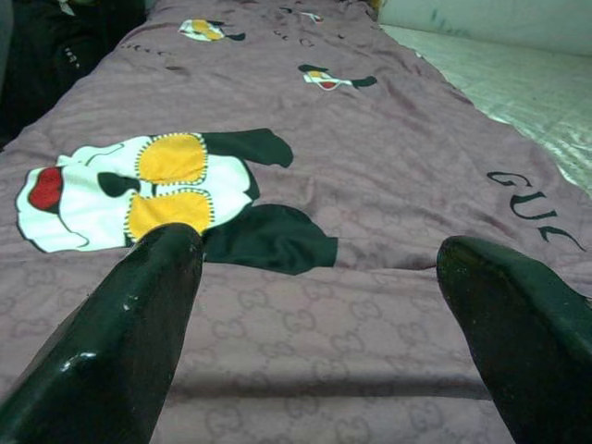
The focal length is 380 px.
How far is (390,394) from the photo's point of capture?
7.19 inches

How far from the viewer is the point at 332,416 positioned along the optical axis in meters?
0.173

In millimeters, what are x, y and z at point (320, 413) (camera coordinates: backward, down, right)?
(-172, 88, 10)

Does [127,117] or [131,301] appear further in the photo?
[127,117]

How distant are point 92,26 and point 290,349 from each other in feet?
3.523

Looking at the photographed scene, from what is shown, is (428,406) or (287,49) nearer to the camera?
(428,406)

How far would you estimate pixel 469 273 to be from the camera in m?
0.087

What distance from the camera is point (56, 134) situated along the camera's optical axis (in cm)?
37.7

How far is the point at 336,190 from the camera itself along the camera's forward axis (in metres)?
0.335

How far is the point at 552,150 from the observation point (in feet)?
1.947

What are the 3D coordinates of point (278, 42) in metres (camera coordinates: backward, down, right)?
(-0.788, -0.372, -0.041)

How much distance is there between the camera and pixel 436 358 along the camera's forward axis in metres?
0.185

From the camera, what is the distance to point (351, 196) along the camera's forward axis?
33.2 centimetres

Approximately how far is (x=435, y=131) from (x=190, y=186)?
0.328 metres

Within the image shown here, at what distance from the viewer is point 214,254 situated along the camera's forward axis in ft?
0.873

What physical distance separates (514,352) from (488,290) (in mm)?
13

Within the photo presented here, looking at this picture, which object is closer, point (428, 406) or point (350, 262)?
point (428, 406)

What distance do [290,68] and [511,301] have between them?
650 millimetres

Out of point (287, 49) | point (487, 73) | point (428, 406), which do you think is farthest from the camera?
point (487, 73)

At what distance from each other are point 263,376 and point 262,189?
0.184m

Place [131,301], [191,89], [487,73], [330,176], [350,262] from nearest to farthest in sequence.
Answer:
[131,301], [350,262], [330,176], [191,89], [487,73]

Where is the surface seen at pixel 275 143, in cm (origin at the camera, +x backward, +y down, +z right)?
(-41.7, -8.4, -2.5)

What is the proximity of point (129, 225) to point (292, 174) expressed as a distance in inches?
5.92
